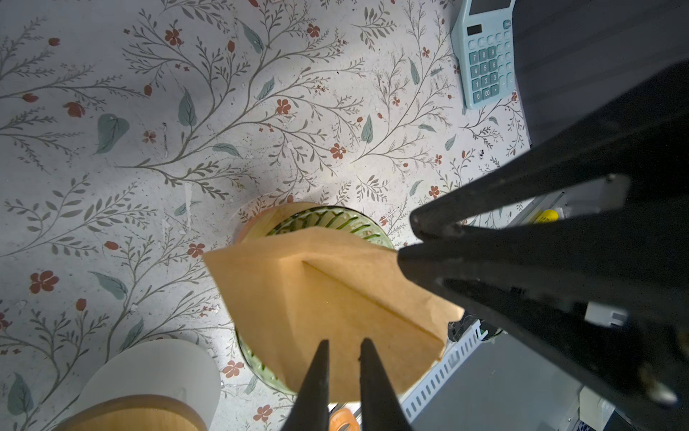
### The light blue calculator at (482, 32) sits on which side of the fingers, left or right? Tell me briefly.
For alignment with the light blue calculator at (482, 32), the direction of travel is right.

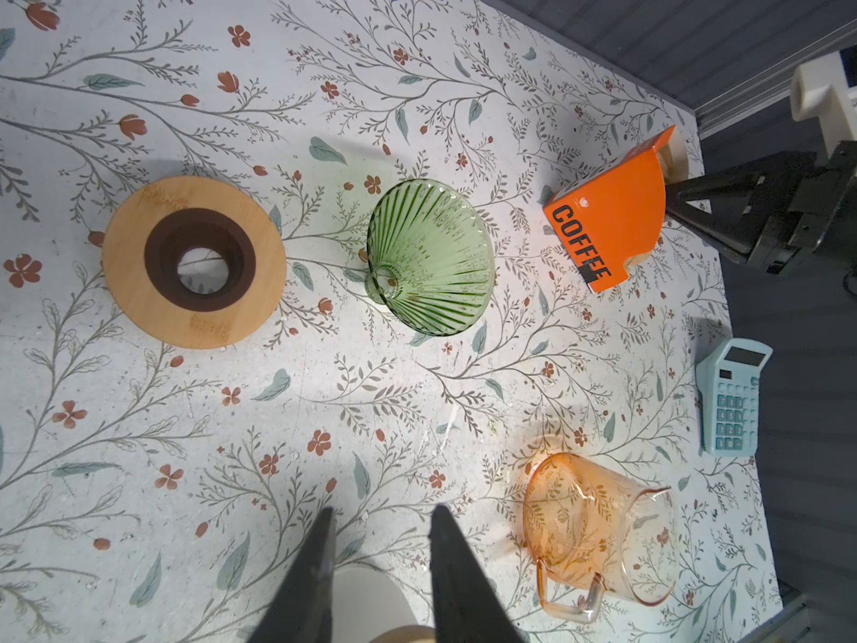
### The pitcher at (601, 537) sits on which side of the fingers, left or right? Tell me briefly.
For alignment with the pitcher at (601, 537), the direction of travel is right.

